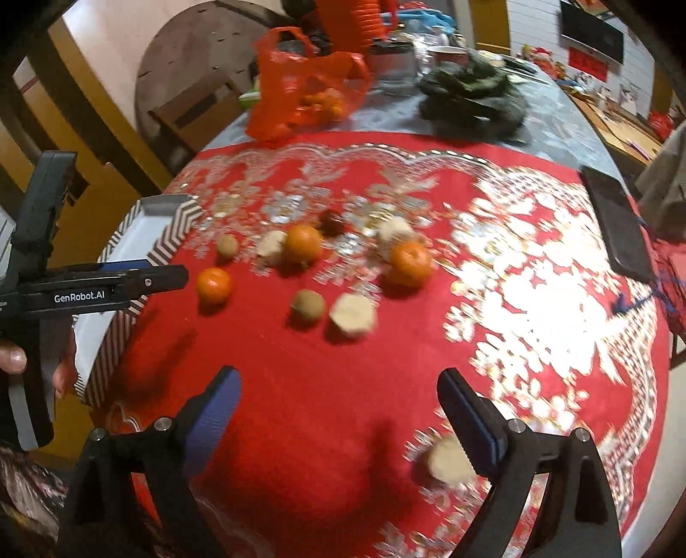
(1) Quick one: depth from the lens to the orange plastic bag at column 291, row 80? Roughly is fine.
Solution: It's about 10 in away.
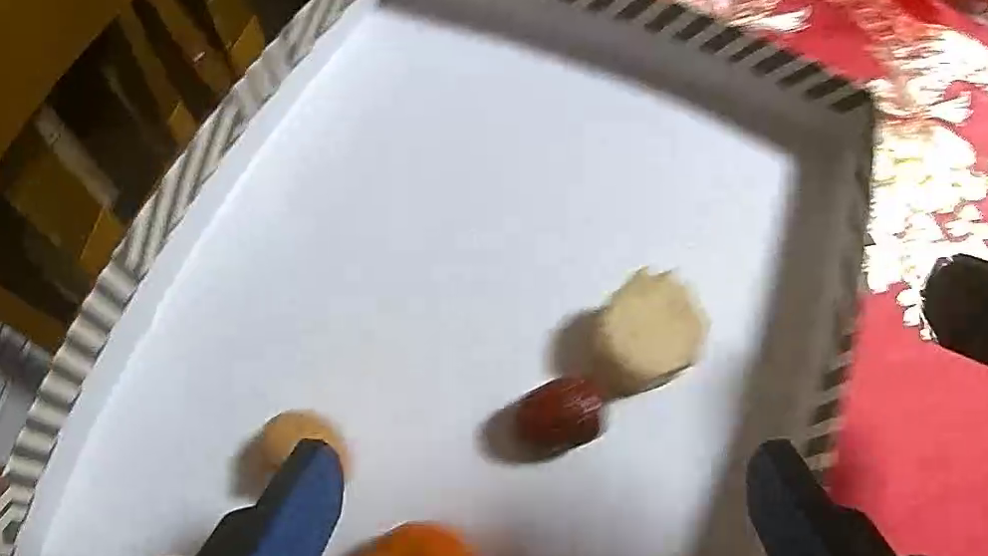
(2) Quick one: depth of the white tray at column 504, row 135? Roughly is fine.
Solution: It's about 9 in away.
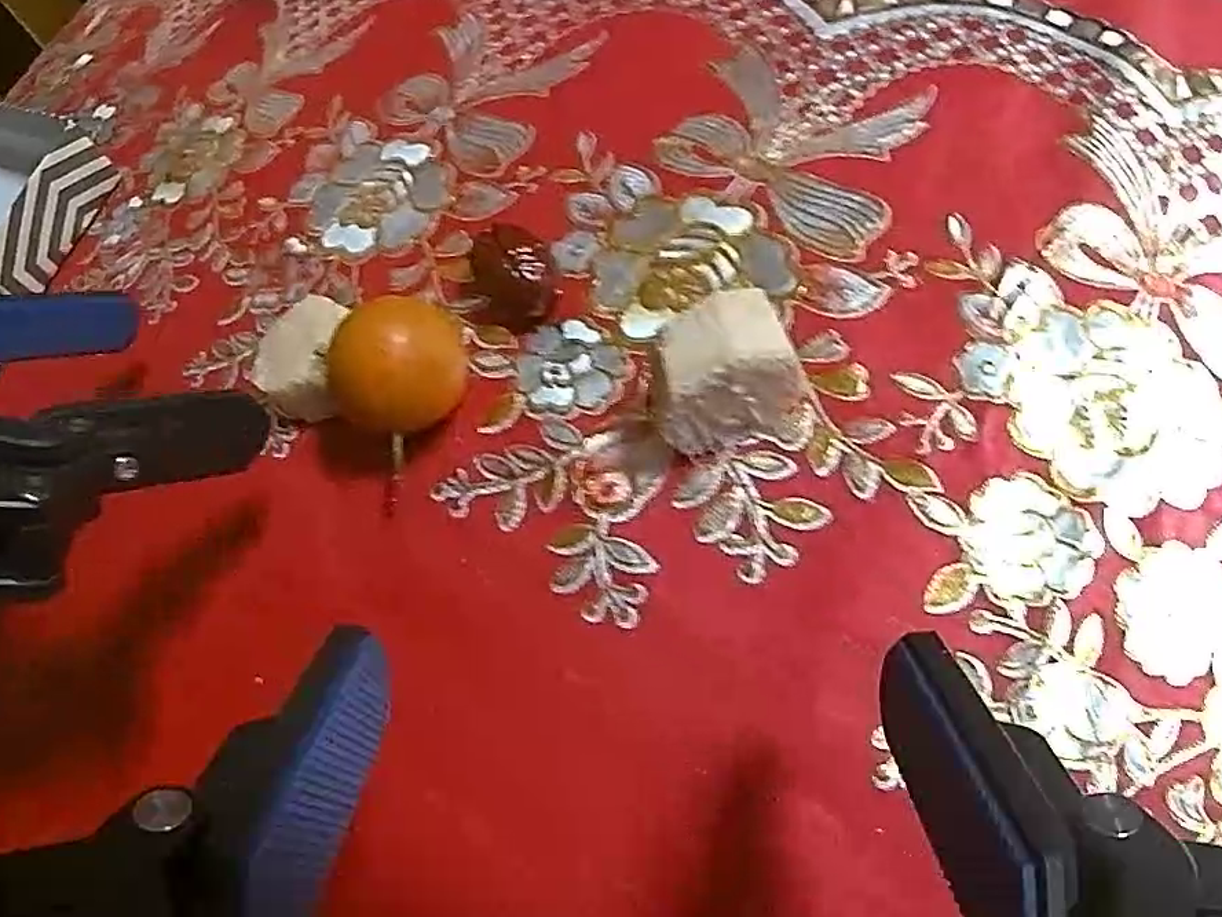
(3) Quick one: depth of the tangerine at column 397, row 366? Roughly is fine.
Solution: It's about 7 in away.
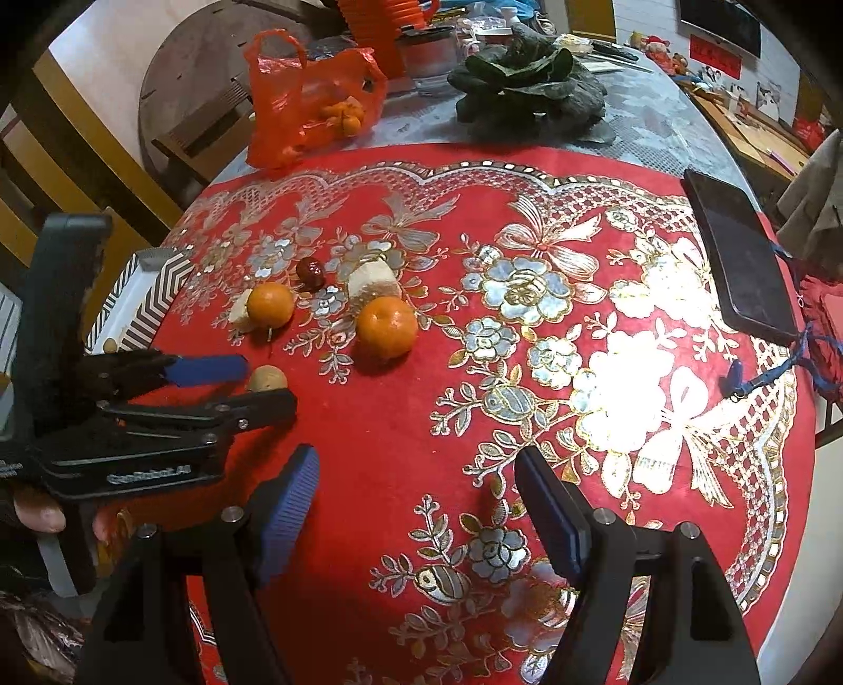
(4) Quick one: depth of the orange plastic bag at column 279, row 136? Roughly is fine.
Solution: It's about 12 in away.
